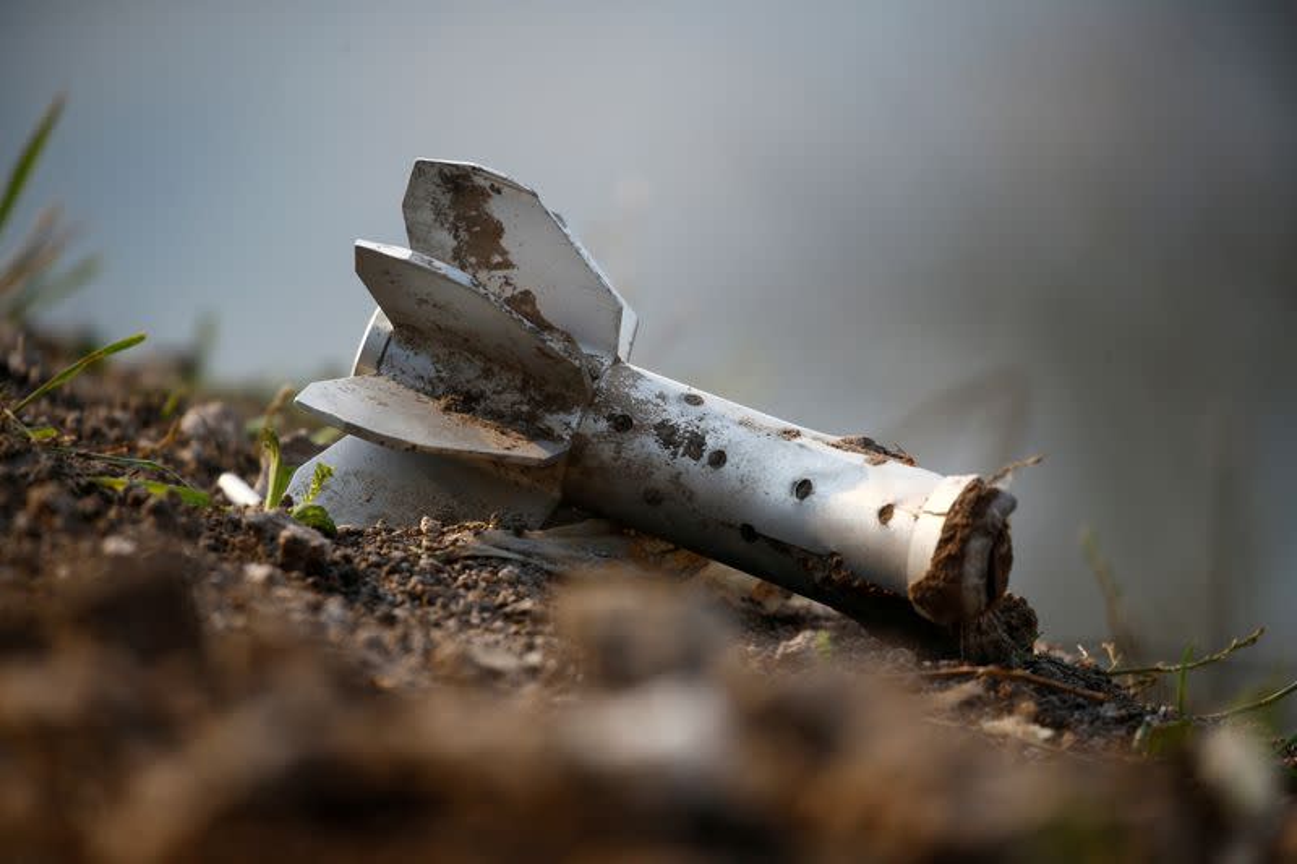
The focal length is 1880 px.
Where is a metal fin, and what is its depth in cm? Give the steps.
Position in the image: (417, 420)
Edges: (300, 394), (560, 456)
Span in pixels = √((560 − 300)² + (456 − 394)²) = 267 px
Physical span ≈ 8.0 cm
Distance = focal length × physical span / span in pixels = 1880 × 8.0 / 267 = 56.3 cm
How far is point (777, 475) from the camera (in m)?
0.560
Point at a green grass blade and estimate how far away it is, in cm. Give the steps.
Position in the image: (80, 368)
Edges: (13, 407), (141, 333)
Span in pixels = √((141 − 13)² + (407 − 333)²) = 148 px
Physical span ≈ 4.3 cm
Distance = focal length × physical span / span in pixels = 1880 × 4.3 / 148 = 54.6 cm
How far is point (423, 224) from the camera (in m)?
0.594
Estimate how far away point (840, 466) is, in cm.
55.8
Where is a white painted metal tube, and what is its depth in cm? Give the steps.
Position in the image: (787, 500)
Edges: (579, 432), (1007, 571)
Span in pixels = √((1007 − 579)² + (571 − 432)²) = 450 px
Physical span ≈ 13.4 cm
Distance = focal length × physical span / span in pixels = 1880 × 13.4 / 450 = 56.0 cm
